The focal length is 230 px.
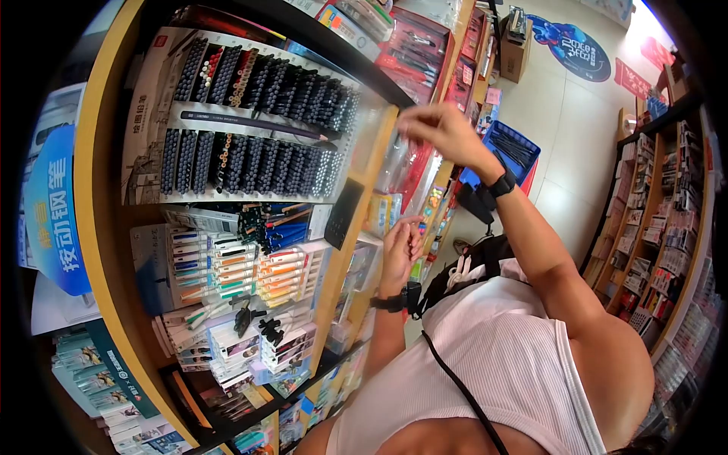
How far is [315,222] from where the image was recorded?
0.50 meters

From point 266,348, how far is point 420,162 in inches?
25.38

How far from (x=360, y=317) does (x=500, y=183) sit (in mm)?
724

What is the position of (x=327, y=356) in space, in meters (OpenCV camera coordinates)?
(-0.200, 0.477, 0.864)

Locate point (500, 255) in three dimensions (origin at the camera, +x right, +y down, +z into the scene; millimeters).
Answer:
(279, 33, 472)

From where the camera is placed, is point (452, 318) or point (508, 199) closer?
point (508, 199)

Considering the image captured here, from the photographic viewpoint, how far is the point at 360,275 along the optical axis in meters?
0.72

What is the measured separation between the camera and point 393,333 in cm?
45.9

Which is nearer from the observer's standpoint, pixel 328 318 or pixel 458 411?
pixel 458 411

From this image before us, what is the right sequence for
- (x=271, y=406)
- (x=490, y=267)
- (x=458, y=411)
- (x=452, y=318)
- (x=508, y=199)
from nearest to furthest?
(x=458, y=411), (x=508, y=199), (x=452, y=318), (x=490, y=267), (x=271, y=406)

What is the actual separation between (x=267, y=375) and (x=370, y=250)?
0.49m

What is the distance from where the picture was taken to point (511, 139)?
81.5 centimetres

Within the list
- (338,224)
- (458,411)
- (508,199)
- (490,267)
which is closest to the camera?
(458,411)

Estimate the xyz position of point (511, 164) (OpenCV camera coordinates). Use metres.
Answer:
(0.564, -0.317, 0.823)

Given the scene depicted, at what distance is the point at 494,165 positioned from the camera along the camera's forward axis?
10.96 inches

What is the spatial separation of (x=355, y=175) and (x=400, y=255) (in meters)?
0.20

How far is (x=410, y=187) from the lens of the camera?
2.126 ft

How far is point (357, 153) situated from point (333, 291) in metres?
0.34

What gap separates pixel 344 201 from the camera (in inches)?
19.74

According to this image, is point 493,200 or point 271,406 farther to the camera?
point 271,406

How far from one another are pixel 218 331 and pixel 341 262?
0.36 m

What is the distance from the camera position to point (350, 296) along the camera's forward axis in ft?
2.58

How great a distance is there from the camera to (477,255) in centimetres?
56.2
